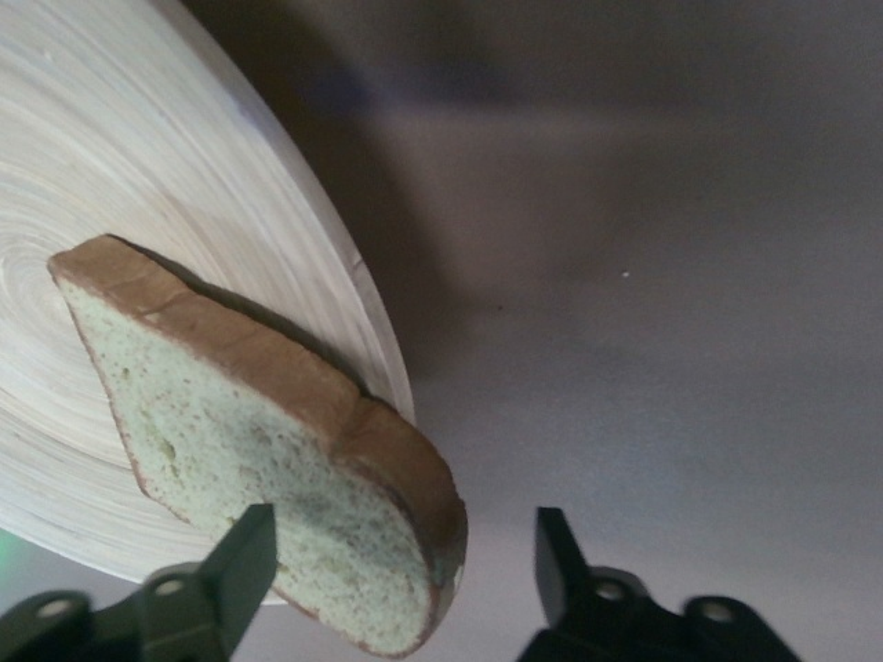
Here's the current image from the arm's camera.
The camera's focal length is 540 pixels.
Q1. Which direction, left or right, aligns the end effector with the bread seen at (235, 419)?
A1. left

